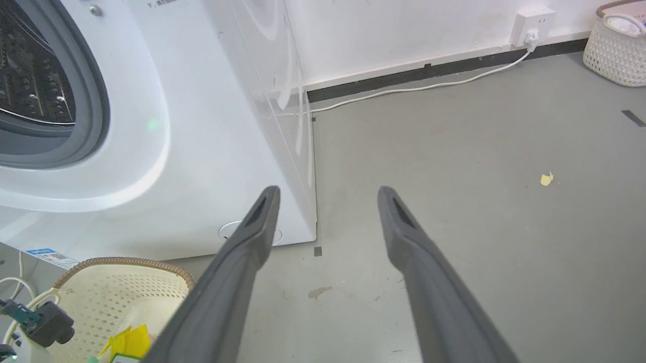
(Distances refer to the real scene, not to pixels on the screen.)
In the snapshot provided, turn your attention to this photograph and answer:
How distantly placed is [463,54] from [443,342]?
89.9cm

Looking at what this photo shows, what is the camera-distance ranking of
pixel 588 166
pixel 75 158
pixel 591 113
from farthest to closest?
pixel 591 113
pixel 588 166
pixel 75 158

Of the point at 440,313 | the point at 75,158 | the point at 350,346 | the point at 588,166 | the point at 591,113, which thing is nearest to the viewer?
the point at 440,313

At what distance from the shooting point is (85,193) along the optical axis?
1.229 feet

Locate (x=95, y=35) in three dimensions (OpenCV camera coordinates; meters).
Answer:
(-0.202, -0.130, 0.212)

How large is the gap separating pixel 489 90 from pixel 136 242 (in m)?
0.971

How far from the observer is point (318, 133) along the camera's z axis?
763 mm

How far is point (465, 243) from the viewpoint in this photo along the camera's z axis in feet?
1.547

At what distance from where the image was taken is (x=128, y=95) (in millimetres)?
259

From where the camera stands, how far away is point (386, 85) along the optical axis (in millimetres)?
813

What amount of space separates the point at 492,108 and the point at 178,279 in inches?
33.20

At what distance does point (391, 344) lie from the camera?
395mm

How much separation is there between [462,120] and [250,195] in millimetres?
606

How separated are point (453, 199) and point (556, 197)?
0.201 m

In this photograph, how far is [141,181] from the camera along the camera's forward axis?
351 millimetres

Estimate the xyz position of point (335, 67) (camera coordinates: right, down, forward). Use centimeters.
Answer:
(4.7, -35.2, 77.0)

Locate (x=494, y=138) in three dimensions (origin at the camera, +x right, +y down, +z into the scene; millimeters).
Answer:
(439, -104, 611)

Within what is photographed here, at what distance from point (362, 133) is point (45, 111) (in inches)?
25.82

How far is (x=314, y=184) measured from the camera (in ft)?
1.999

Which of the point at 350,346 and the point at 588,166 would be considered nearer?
the point at 350,346

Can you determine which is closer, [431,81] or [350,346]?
[350,346]

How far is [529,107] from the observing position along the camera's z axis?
0.648 m

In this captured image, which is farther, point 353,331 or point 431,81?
point 431,81
